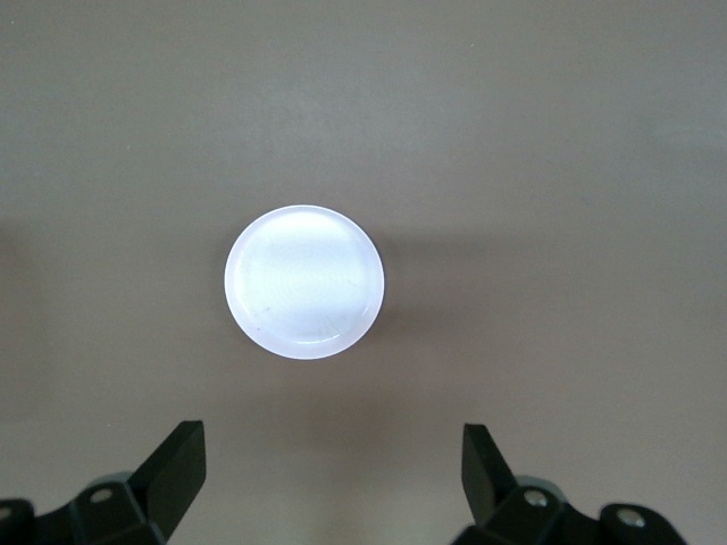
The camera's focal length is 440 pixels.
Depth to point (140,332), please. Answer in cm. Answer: Close to 53.4 centimeters.
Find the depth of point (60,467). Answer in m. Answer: I'd estimate 0.566 meters.
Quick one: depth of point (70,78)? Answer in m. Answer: 0.472 meters or so.
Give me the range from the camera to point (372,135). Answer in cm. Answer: The camera is 49.8 centimeters from point (372,135).
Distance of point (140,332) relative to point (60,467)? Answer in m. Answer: Best guess: 0.219 meters.
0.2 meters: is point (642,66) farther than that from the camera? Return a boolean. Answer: True
